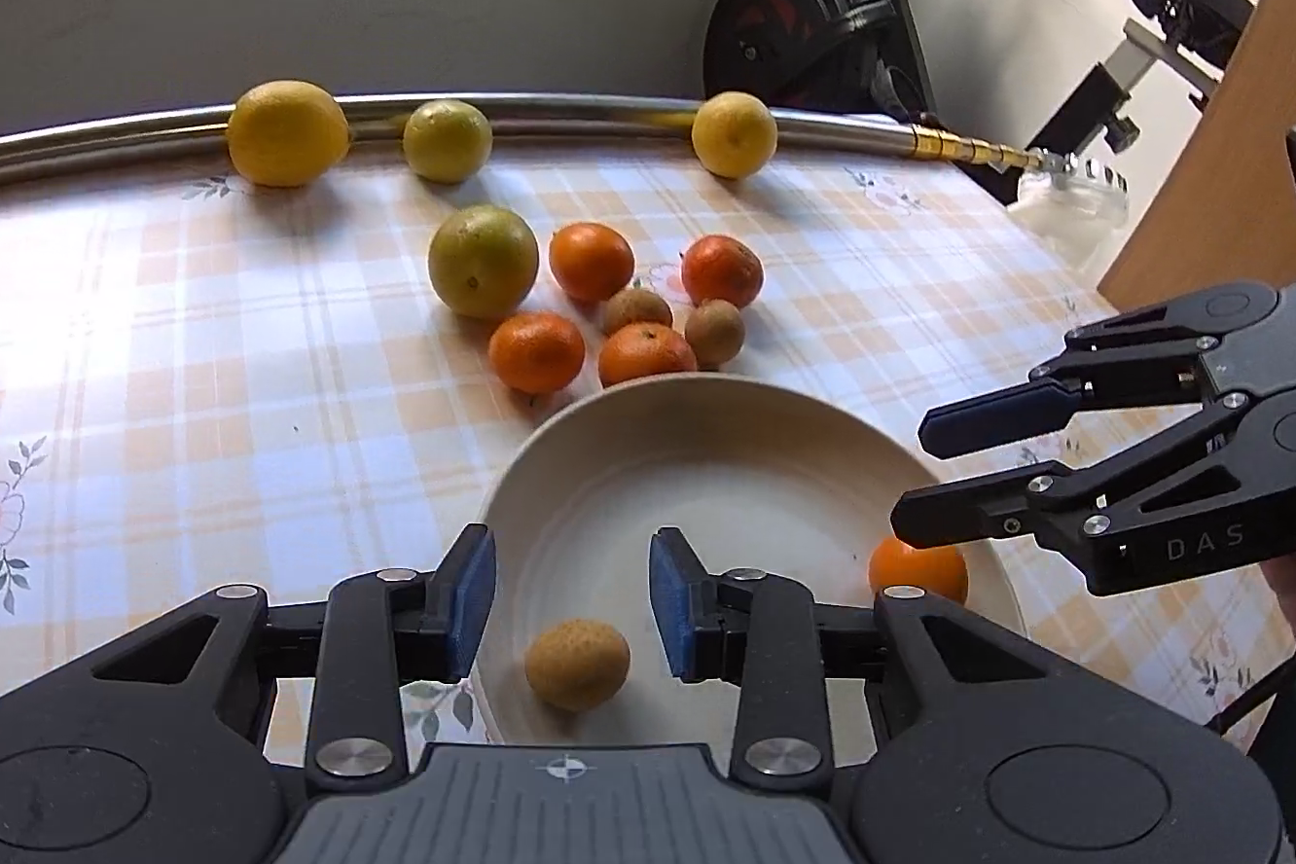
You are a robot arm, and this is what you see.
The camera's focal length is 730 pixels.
1. Could a parallel gripper set to 20 mm close around the large green-yellow round citrus at [482, 250]? Write 1 for yes and 0 for no.
0
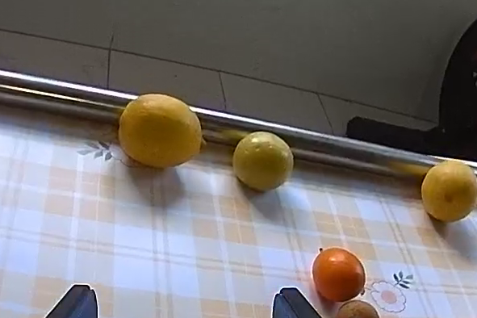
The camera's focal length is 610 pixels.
2. Could a parallel gripper set to 100 mm close around the small yellow citrus at [159, 131]? Write 1 for yes and 0 for no.
1
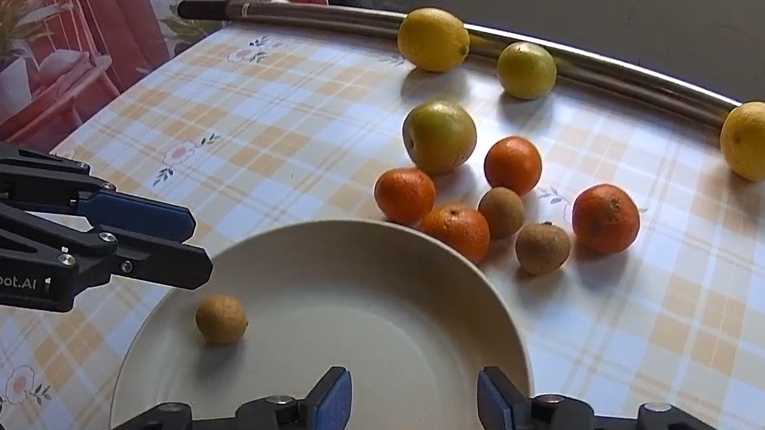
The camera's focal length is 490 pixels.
3. Could a parallel gripper set to 10 mm close around the brown kiwi at [543, 246]? Write 1 for yes and 0 for no.
0
